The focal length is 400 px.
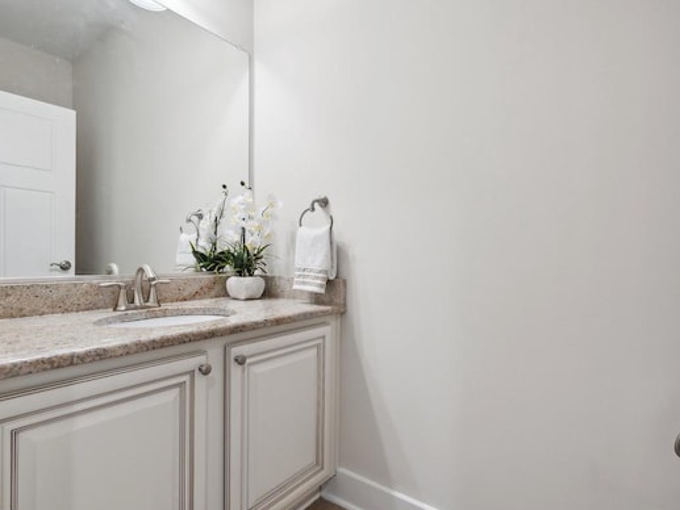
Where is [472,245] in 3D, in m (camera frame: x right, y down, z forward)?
(0.43, -0.03, 1.28)

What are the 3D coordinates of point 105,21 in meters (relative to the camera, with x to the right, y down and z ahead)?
(-0.84, -0.83, 1.44)

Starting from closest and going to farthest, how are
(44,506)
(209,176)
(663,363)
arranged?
1. (44,506)
2. (663,363)
3. (209,176)

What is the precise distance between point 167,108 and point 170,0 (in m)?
0.43

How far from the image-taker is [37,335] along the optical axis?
97 centimetres

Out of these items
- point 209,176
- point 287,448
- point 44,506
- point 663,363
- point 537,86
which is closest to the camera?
point 44,506

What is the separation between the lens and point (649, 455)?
1.01 metres

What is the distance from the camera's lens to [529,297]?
1180 millimetres

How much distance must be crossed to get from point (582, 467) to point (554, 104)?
103 centimetres

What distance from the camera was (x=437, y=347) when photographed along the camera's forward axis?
1354 mm

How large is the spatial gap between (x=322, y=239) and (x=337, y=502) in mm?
1062

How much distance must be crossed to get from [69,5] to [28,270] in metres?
0.89

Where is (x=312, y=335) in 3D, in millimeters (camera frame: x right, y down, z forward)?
(-101, 299, 1458)

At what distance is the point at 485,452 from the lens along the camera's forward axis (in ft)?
4.14

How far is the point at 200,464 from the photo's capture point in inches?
42.9

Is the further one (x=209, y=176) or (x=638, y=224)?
(x=209, y=176)

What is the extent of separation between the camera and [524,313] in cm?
119

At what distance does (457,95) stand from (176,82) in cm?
114

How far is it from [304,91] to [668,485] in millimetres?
1761

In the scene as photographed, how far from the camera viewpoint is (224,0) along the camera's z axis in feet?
5.90

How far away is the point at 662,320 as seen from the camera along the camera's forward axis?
99 centimetres

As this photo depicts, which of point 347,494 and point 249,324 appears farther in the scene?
point 347,494

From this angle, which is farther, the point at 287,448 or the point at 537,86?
the point at 287,448
